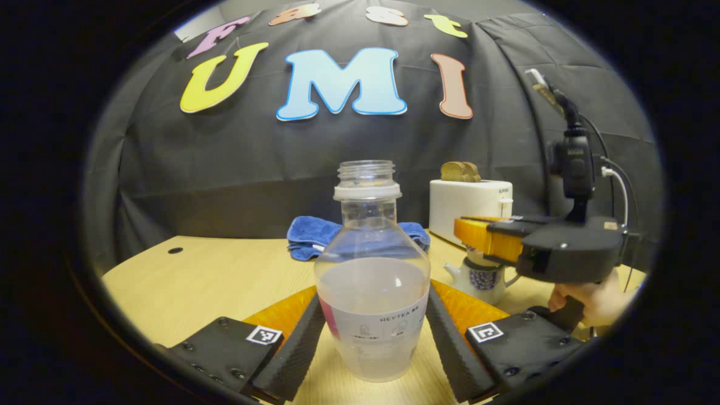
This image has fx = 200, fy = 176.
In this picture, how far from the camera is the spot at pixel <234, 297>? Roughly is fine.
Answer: 25 centimetres
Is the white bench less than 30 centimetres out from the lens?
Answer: no white bench in this image
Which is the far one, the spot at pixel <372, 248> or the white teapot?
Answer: the white teapot
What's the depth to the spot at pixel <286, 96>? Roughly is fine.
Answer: 45 centimetres
